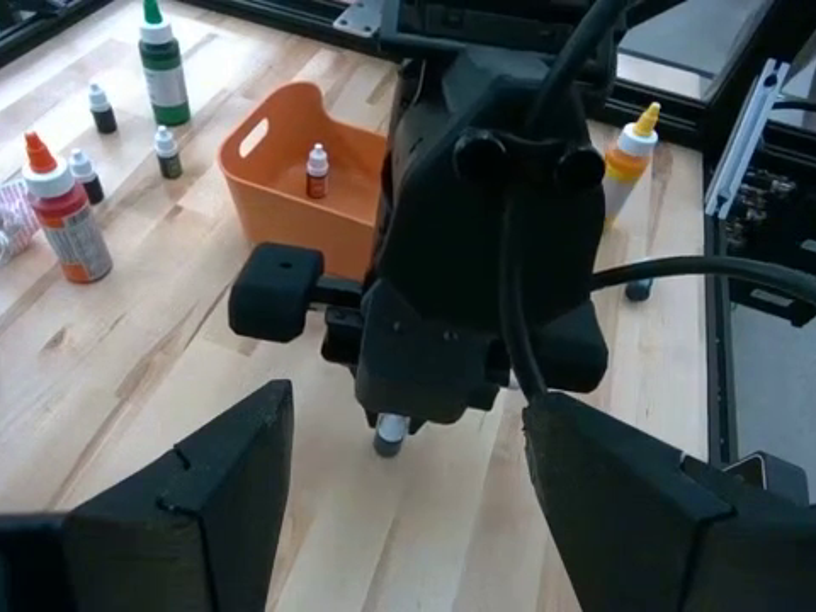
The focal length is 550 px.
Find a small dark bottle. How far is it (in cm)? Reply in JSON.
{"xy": [101, 109], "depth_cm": 50.5}
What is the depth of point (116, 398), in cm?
35.9
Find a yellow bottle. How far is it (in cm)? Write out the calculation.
Position in the image: (629, 150)
Edges: (607, 150), (643, 172)
Size in pixels = √((643 − 607)² + (172 − 150)²) = 42 px
Physical size ≈ 3.4 cm
Depth = focal length × physical size ÷ size in pixels = 550 × 3.4 ÷ 42 = 44.5 cm
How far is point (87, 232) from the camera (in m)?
0.382
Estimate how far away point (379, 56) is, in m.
0.655
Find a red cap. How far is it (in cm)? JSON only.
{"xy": [41, 160], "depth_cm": 34.0}
